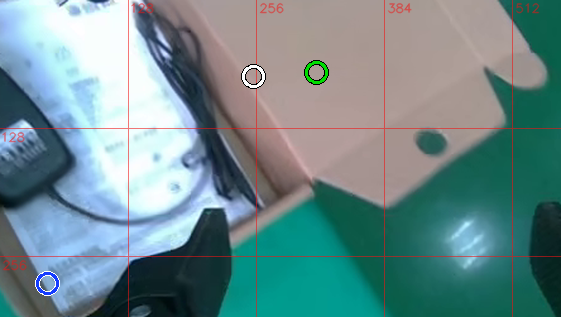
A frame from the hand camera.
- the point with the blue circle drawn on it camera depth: 35 centimeters
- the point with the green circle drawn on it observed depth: 40 centimeters
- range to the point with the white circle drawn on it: 39 centimeters
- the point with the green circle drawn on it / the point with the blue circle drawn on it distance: 22 centimeters
